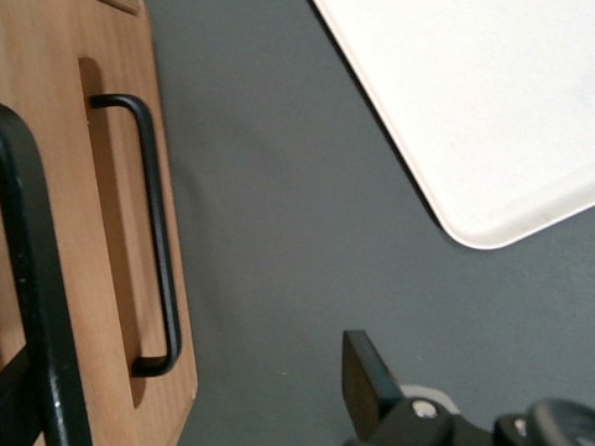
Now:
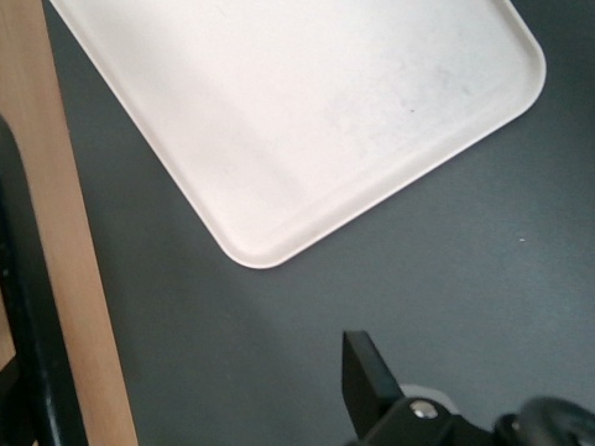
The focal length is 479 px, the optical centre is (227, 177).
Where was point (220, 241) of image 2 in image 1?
[440, 216]
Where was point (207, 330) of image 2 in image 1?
[405, 309]
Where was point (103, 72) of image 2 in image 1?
[330, 29]
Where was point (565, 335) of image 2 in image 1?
out of view
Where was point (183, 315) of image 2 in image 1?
[381, 292]
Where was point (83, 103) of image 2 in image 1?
[302, 61]
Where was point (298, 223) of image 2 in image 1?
[527, 204]
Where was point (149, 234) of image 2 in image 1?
[356, 205]
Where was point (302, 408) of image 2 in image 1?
[498, 397]
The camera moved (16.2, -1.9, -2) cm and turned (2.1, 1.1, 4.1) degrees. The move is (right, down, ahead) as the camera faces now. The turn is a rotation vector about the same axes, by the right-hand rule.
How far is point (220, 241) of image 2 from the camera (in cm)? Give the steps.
In image 1: (440, 216)
Lens distortion: small
Corrected for the turn = (440, 216) rotated by (-2.1, -1.1, -4.1) degrees = (433, 218)
Shift in x = 433 - 220 = 213 px
Pixels from centre = 433 - 227 = 206 px
Depth = (focal length * move right - pixels from centre * move ahead) / shift = (479 * 16.2 - 206 * (-2)) / 213 = (7759.8 - (-412)) / 213 = 8171.8 / 213 = 38.4 cm
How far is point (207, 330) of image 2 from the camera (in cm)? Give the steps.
In image 1: (405, 309)
Lens distortion: small
Corrected for the turn = (405, 309) rotated by (-2.1, -1.1, -4.1) degrees = (406, 314)
Shift in x = 406 - 207 = 199 px
Pixels from centre = 406 - 227 = 179 px
Depth = (focal length * move right - pixels from centre * move ahead) / shift = (479 * 16.2 - 179 * (-2)) / 199 = (7759.8 - (-358)) / 199 = 8117.8 / 199 = 40.8 cm
